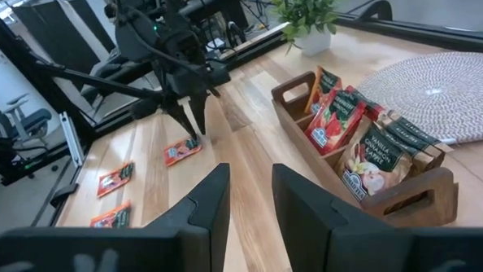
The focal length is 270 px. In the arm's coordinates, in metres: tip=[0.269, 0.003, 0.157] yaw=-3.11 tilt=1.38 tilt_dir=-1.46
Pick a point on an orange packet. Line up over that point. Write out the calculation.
Orange packet: at (186, 146)
Where the gripper would land: below the image
Gap right in the image ≈ -0.162 m
Gap up in the image ≈ 0.316 m
Image right, in the arm's axes = (cos(yaw), sin(yaw)) = (cos(-3.11), sin(-3.11)) = (-1.000, -0.032)
Image up, in the arm's axes = (-sin(yaw), cos(yaw)) = (0.032, -1.000)
Move = gap right × image right + gap up × image up = -0.162 × (-1.000, -0.032) + 0.316 × (0.032, -1.000) = (0.172, -0.311) m
Goal = tip + move = (0.269, 0.003) + (0.172, -0.311) = (0.441, -0.308) m
Length of the move = √(0.172² + (-0.311)²) = 0.355 m
Lined up to begin with (within 0.02 m)? 0.355 ≥ 0.02, so no
